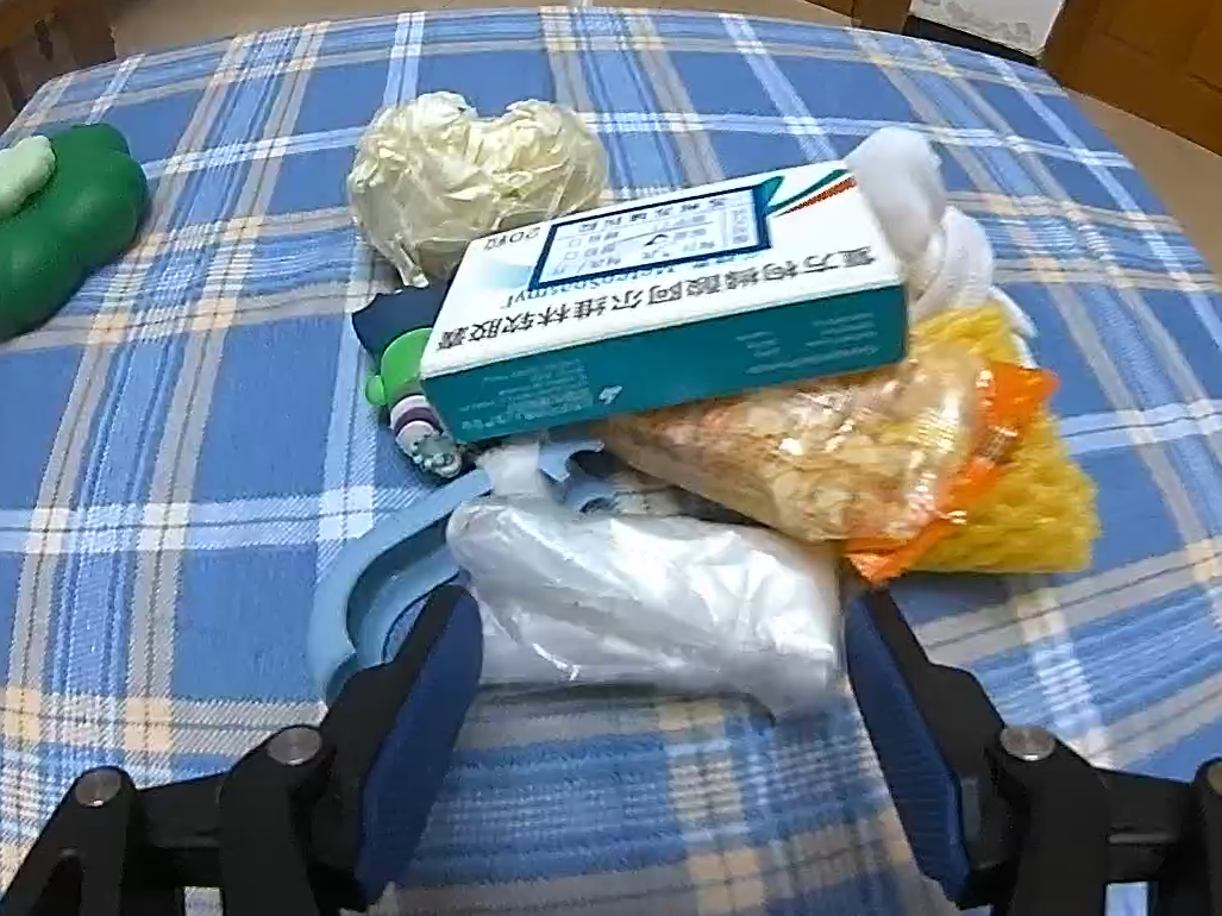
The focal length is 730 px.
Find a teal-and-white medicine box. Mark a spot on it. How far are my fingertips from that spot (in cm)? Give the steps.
Where the fingertips would meet: at (671, 603), depth ≈ 13.1 cm
Teal-and-white medicine box: at (770, 277), depth ≈ 12.4 cm
Ahead = object depth - fingertip depth = 12.4 - 13.1 = -0.7 cm
Right of the fingertips ≈ 1.7 cm
Down from the fingertips ≈ -5.8 cm
Straight-line distance = √(ahead² + right² + down²) = √((-0.7)² + 1.7² + (-5.8)²) = 6.1 cm
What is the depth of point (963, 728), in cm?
7.9
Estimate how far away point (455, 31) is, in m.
0.287
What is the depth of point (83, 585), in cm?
12.7
